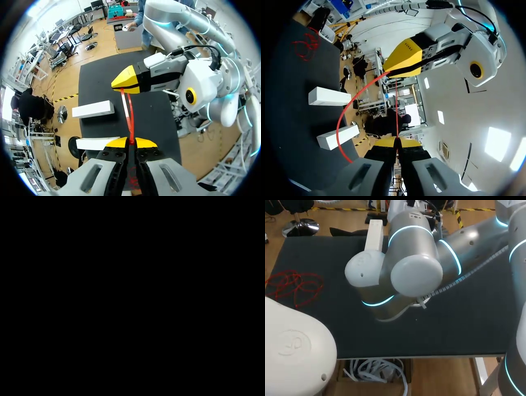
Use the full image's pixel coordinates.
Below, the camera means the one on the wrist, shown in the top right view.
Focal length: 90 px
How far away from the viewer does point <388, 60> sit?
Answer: 0.3 feet
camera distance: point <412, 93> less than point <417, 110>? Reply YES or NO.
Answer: NO
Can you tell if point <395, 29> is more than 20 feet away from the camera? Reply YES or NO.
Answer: NO
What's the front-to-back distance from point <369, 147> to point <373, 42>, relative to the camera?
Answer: 1.2 feet
